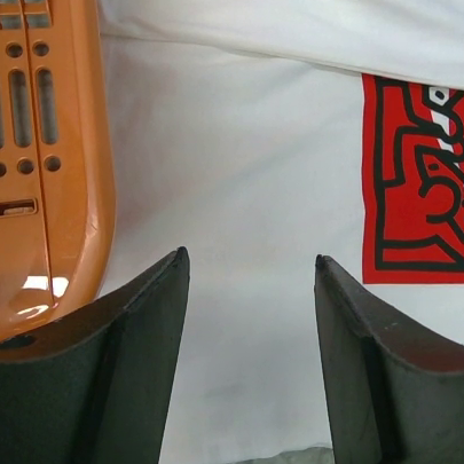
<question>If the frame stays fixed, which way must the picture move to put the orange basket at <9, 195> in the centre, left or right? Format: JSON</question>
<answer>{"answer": "right"}</answer>
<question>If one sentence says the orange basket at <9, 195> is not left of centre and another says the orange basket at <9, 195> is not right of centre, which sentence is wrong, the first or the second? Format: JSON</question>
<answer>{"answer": "the first"}</answer>
